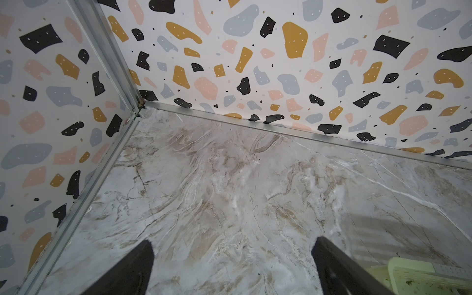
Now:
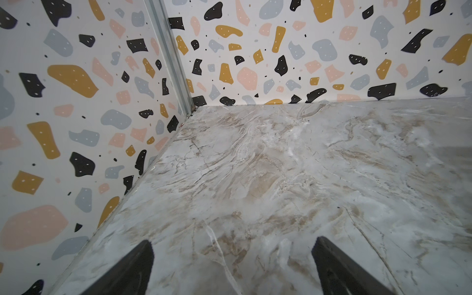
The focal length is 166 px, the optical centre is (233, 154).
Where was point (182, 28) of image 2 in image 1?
[116, 8]
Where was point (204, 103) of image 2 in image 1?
[155, 99]
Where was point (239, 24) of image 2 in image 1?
[197, 30]
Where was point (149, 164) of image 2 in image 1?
[85, 184]
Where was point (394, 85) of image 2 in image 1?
[339, 126]
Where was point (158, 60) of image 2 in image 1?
[82, 50]
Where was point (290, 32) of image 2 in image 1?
[257, 57]
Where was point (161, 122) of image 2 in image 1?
[98, 129]
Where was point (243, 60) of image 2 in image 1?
[201, 69]
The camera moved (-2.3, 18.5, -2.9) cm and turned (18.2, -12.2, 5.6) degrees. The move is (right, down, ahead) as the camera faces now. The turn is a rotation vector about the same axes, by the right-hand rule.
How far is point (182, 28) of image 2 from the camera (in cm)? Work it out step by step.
Same point in image 1: (116, 8)
Lens distortion: small, but non-square pixels can throw off triangulation
Depth by eye ≈ 41.9 cm
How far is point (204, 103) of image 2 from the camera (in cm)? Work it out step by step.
Same point in image 1: (155, 99)
Lens distortion: small
Corrected for the turn = (155, 99) rotated by (-18.2, 12.2, -5.6) degrees = (195, 161)
Parallax in y = 161 − 103 = 58 px
Pixels from centre = 161 − 154 = 7 px
Depth = (focal length × move down − pixels from centre × move ahead) / parallax = (166 × 18.5 − 7 × (-2.9)) / 58 = (3071 − (-20.3)) / 58 = 3091.3 / 58 = 53.3 cm
